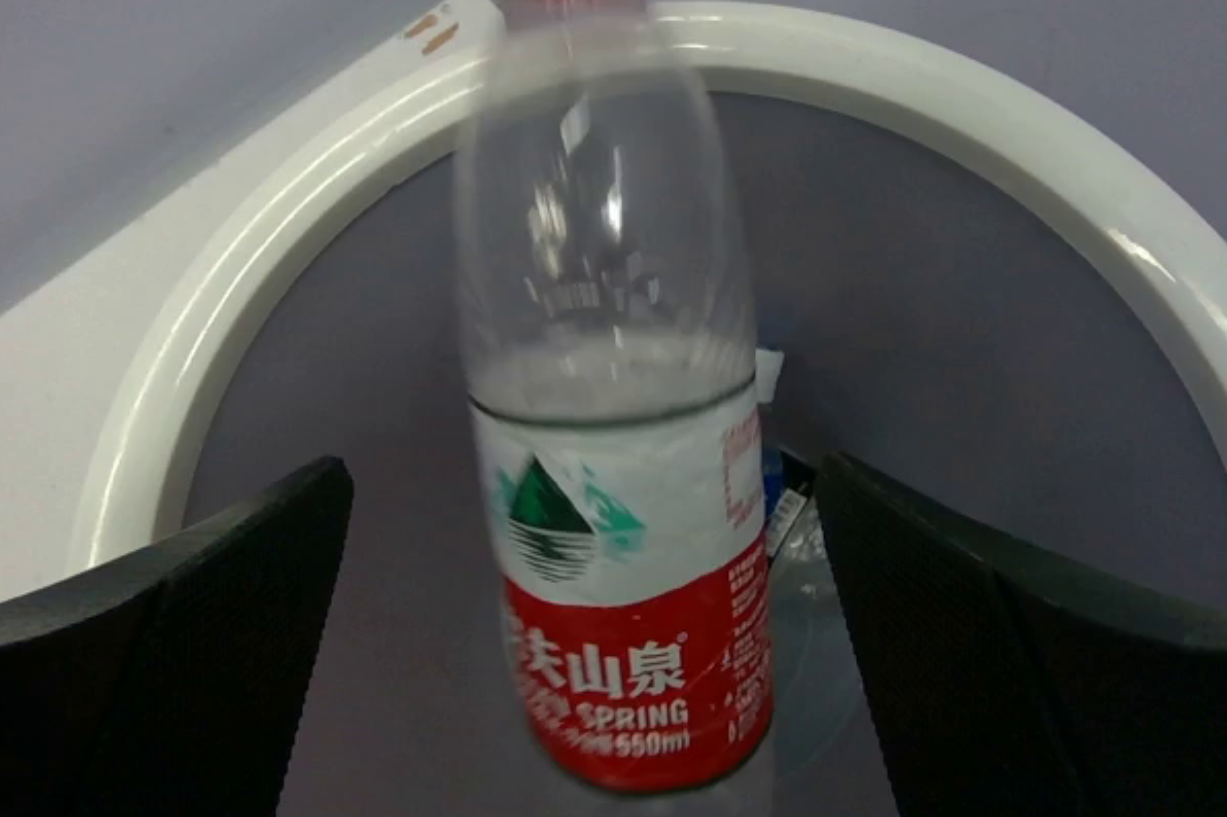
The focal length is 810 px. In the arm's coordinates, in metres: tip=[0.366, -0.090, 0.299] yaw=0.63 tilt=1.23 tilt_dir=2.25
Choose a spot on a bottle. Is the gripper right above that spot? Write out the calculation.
Bottle: at (600, 488)
Where the gripper would land: (584, 461)
Gap right in the image ≈ 0.003 m
Gap up in the image ≈ -0.005 m
Image right, in the arm's axes = (cos(yaw), sin(yaw)) = (cos(0.63), sin(0.63)) = (0.808, 0.589)
Image up, in the arm's axes = (-sin(yaw), cos(yaw)) = (-0.589, 0.808)
Move = gap right × image right + gap up × image up = 0.003 × (0.808, 0.589) + (-0.005) × (-0.589, 0.808) = (0.005, -0.002) m
Goal = tip + move = (0.366, -0.090) + (0.005, -0.002) = (0.371, -0.092) m
Length of the move = √(0.005² + (-0.002)²) = 0.005 m
Lined up (within 0.02 m)? 0.005 < 0.02, so yes
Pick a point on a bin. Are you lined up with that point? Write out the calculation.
Bin: at (997, 303)
Where the gripper would land: (584, 461)
Gap right in the image ≈ 0.100 m
Gap up in the image ≈ 0.053 m
Image right, in the arm's axes = (cos(yaw), sin(yaw)) = (cos(0.63), sin(0.63)) = (0.808, 0.589)
Image up, in the arm's axes = (-sin(yaw), cos(yaw)) = (-0.589, 0.808)
Move = gap right × image right + gap up × image up = 0.100 × (0.808, 0.589) + 0.053 × (-0.589, 0.808) = (0.050, 0.102) m
Goal = tip + move = (0.366, -0.090) + (0.050, 0.102) = (0.416, 0.012) m
Length of the move = √(0.050² + 0.102²) = 0.114 m
Lined up (within 0.02 m)? 0.114 ≥ 0.02, so no
